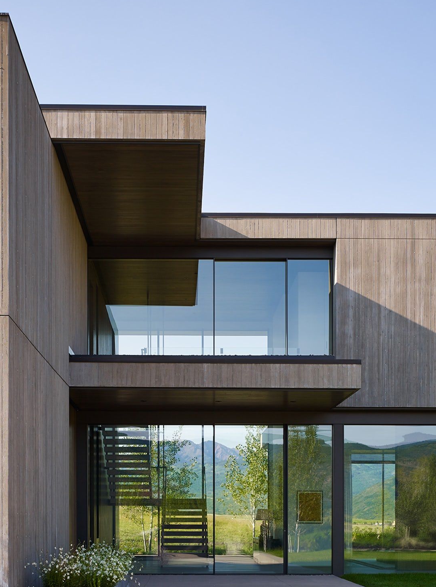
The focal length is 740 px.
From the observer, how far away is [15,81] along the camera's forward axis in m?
8.86

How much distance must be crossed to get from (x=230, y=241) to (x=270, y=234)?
0.82 meters

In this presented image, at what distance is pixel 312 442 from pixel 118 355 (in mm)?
4800

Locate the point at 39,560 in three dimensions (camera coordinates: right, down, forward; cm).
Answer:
(-238, 356, 960)

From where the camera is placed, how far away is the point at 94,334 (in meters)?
14.7

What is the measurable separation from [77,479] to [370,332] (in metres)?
6.67

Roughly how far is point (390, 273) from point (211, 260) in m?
3.65

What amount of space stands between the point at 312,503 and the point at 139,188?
7.39 meters

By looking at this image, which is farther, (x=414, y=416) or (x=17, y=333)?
(x=414, y=416)

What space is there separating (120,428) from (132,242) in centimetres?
393

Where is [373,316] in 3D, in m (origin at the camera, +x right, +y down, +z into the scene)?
(3.14, 0.48, 15.09)

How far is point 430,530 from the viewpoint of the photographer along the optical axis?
1520 centimetres

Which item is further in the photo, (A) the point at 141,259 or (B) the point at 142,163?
(A) the point at 141,259

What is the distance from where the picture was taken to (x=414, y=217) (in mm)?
15508

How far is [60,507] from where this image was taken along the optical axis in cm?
1151

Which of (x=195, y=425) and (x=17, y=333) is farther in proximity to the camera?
(x=195, y=425)

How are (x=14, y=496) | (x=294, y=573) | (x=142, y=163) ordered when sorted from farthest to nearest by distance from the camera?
(x=294, y=573) > (x=142, y=163) > (x=14, y=496)

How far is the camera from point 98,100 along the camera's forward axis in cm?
1173

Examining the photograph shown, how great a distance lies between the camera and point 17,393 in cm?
845

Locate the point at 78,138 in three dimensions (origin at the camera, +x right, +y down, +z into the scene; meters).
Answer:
(-1.98, -2.18, 10.63)

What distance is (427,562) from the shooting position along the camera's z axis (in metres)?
15.1

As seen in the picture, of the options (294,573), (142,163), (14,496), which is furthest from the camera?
(294,573)

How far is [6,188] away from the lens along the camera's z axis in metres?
8.30
